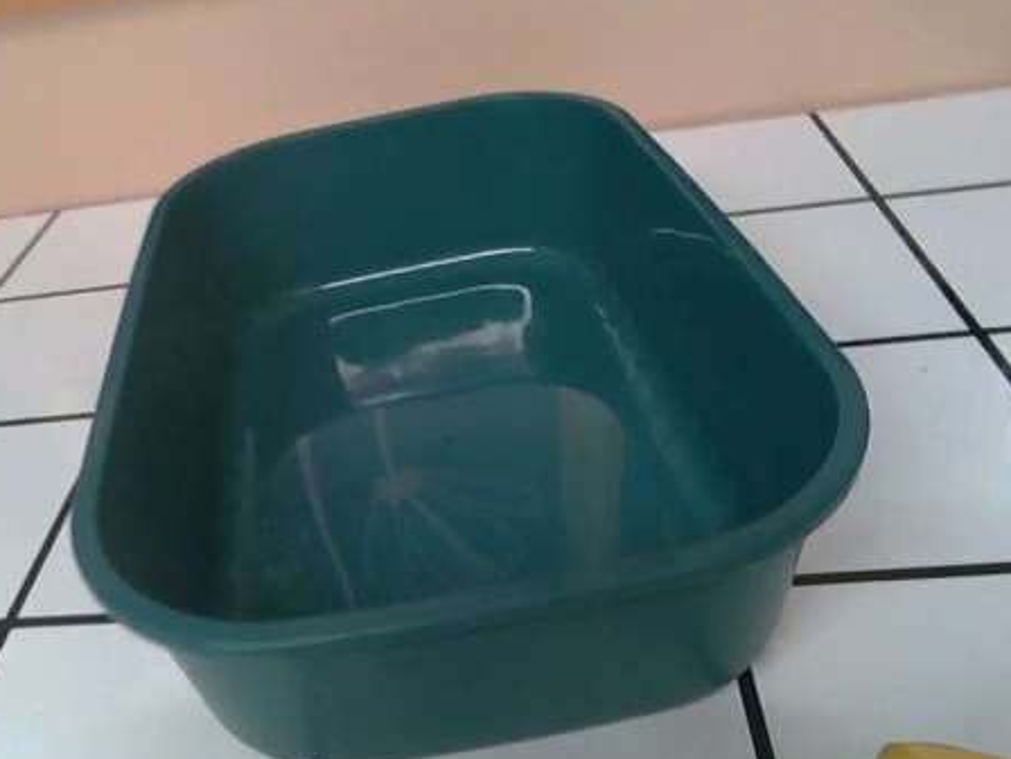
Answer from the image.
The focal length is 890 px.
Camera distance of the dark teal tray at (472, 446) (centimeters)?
28.2 cm

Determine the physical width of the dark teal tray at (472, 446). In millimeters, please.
164 mm

